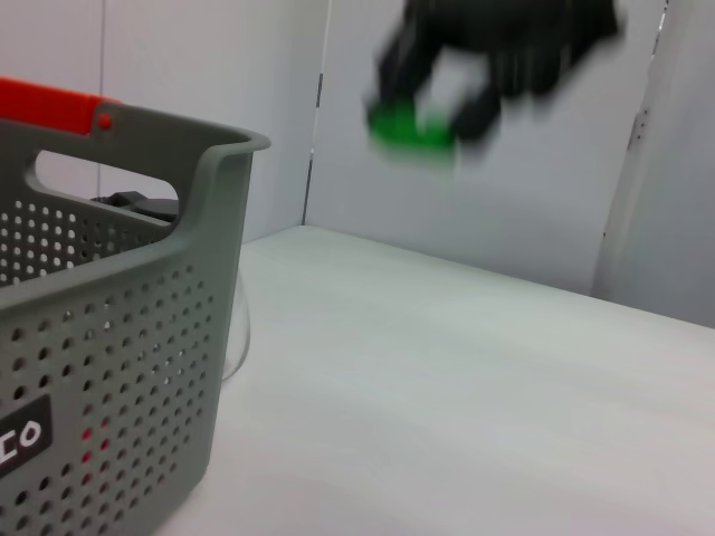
The point at (594, 182) is how far from the camera? Give it in centimetres.
82.2 cm
Would you say the point at (416, 178) or the point at (102, 385) is farther from the camera?
the point at (416, 178)
Estimate depth: the point at (421, 252). Give it in centimetres.
91.5 cm
Guess how far the point at (698, 118) is from the lens. Give it in centimetres.
77.2 cm
What's the as-the-crow-flies distance from the point at (665, 293) to the point at (421, 252)? Give it in centimetres.
30.0 cm
What distance separates the point at (594, 182) from the point at (698, 118)? Give it in centimetres.
12.8 cm
How long would a straight line from the point at (416, 178) to the point at (483, 172) be? Give it in centimetres.
8.7 cm
